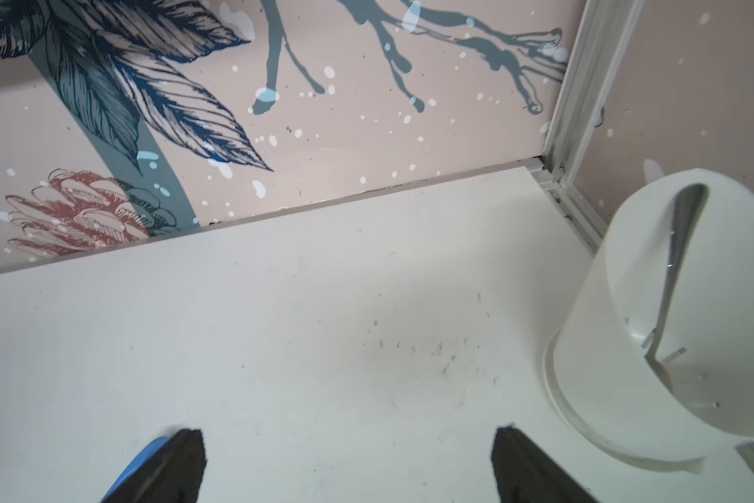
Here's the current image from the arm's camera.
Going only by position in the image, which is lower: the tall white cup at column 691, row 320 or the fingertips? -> The fingertips.
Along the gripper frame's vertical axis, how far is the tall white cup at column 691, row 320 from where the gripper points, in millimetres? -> 68mm down.
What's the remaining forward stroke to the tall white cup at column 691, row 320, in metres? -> 0.146m.
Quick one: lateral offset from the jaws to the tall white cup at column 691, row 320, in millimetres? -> 264mm to the right.
